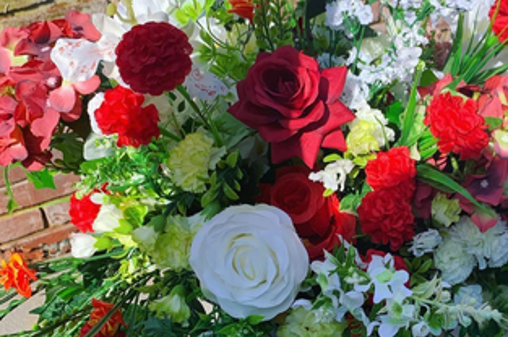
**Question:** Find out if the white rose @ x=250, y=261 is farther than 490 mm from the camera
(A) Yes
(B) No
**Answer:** (A)

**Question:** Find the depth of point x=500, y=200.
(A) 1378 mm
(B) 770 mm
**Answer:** (B)

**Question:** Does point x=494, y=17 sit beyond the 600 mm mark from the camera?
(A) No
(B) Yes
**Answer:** (B)

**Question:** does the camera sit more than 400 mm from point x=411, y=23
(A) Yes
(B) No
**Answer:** (A)

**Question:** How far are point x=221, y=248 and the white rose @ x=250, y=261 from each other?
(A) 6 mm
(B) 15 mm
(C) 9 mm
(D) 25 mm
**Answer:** (D)

